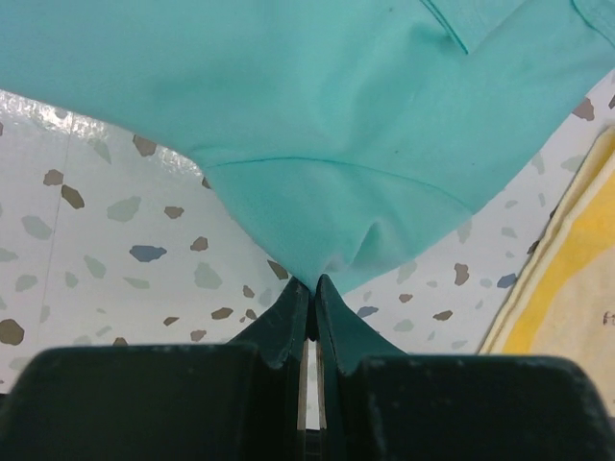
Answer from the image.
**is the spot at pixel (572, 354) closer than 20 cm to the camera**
no

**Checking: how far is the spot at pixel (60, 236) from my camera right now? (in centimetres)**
20.5 cm

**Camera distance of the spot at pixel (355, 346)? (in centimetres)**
7.8 cm

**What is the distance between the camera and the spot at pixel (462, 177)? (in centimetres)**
23.3 cm

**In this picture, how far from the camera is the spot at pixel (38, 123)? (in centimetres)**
18.1 cm

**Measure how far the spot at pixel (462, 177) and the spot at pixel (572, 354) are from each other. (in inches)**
8.2 in

